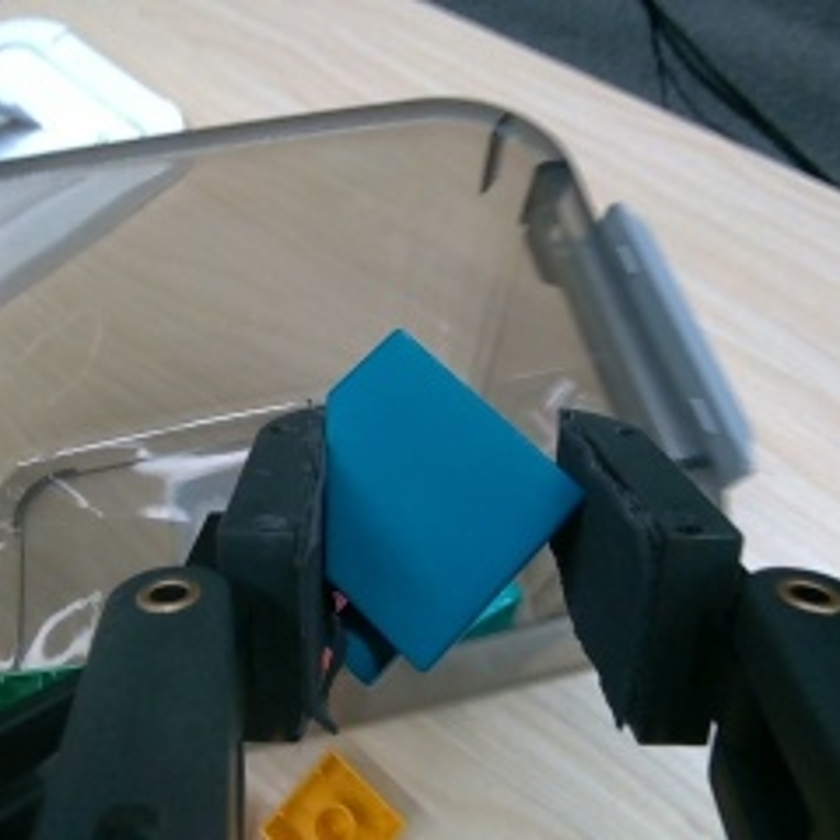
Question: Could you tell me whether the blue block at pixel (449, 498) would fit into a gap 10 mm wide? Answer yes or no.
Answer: no

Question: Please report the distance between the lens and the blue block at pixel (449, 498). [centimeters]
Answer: approx. 9.1 cm

